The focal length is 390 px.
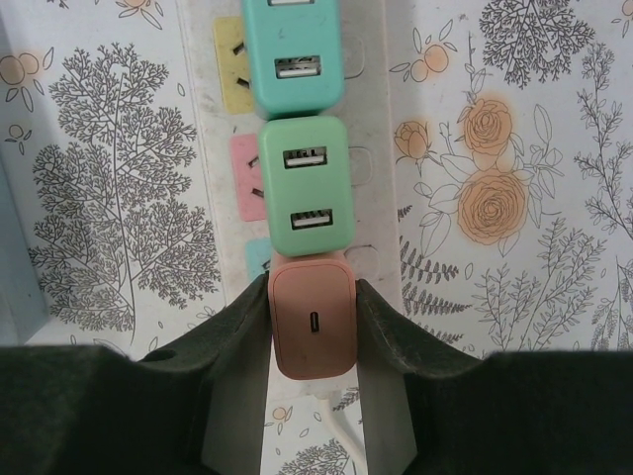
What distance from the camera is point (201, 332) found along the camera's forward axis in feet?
0.30

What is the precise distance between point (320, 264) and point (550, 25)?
0.565ft

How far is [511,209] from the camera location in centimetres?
20.6

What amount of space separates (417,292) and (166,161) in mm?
142

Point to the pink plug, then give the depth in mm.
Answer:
[313, 322], 125 mm

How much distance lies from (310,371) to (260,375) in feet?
0.07

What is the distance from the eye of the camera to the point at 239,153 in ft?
0.49

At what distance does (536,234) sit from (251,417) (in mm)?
183

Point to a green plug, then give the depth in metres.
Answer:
(306,188), 0.113 metres

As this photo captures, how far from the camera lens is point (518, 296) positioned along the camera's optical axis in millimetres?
218

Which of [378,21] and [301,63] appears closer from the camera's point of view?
[301,63]

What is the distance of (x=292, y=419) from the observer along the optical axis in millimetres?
215

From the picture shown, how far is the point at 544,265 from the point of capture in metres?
0.22

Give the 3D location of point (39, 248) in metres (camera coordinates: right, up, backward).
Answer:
(-0.128, -0.006, -0.177)

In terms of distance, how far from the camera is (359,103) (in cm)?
15.2

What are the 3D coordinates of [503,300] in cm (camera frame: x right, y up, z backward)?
(10.4, -3.6, -21.8)

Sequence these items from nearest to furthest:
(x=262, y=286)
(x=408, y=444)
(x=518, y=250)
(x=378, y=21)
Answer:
(x=408, y=444), (x=262, y=286), (x=378, y=21), (x=518, y=250)

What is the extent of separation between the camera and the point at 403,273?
0.20 m

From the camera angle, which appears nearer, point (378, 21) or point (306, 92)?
point (306, 92)
